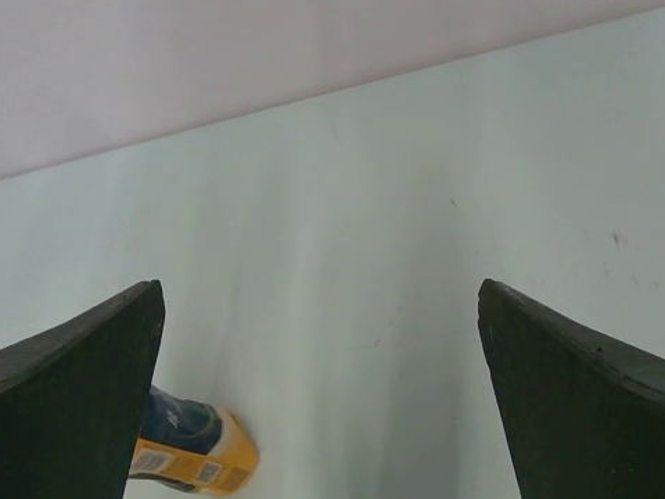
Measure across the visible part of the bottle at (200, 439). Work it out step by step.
Physical span ≈ 6.2 cm
Opposite edges: (187, 490), (209, 404)
Span in pixels = √((209 - 187)² + (490 - 404)²) = 89 px
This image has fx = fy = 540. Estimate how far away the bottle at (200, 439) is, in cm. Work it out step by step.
Distance = focal length × physical span / span in pixels = 540 × 6.2 / 89 = 37.6 cm
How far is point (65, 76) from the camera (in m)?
0.63
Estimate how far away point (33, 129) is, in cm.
71.7
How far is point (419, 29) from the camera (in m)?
0.55
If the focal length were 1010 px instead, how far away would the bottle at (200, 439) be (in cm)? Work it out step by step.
Distance = focal length × physical span / span in pixels = 1010 × 6.2 / 89 = 70.4 cm
